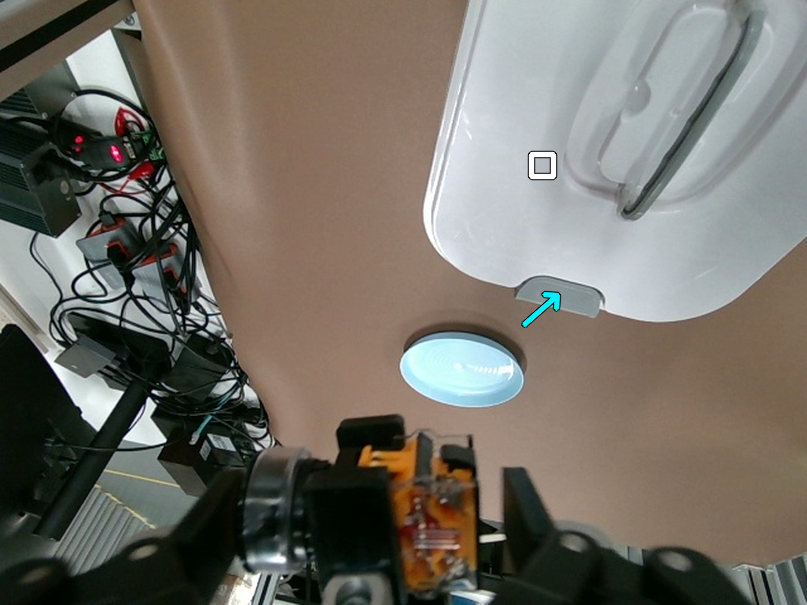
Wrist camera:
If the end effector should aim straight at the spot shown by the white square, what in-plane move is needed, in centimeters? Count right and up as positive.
[+9.5, +12.8]
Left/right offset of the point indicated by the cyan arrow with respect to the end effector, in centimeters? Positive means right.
+12.9
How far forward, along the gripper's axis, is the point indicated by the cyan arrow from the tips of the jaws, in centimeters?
21.4
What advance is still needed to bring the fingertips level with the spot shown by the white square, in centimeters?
14.7
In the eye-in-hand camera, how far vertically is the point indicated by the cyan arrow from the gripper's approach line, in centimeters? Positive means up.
+4.2
